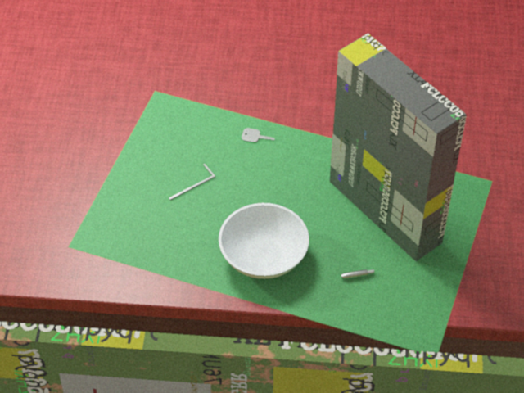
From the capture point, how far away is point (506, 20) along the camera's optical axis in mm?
2240

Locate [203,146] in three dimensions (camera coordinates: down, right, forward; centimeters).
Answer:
(-8.0, -9.3, 206.1)

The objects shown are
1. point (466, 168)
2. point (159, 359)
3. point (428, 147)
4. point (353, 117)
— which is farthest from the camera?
point (466, 168)

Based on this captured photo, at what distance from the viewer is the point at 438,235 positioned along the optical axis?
1914mm

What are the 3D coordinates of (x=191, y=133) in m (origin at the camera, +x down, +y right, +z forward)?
(-0.100, -0.112, 2.077)

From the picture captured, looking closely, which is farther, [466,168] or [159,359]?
[466,168]

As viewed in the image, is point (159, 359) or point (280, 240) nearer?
point (159, 359)

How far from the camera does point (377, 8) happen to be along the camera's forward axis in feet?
7.409

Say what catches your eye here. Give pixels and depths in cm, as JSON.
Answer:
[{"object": "bowl", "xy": [264, 240], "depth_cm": 194.1}, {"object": "key", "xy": [253, 136], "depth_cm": 207.0}]

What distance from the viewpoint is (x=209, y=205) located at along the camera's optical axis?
1.987 metres

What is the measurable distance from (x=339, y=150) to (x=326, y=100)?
0.678 ft

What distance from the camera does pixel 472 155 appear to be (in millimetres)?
2051

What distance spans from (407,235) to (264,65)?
0.437 metres

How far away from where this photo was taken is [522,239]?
194.9 cm

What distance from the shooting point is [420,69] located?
2.168 m

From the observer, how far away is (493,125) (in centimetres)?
209.0

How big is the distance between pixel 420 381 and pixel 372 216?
0.697m

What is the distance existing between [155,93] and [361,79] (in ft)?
1.529
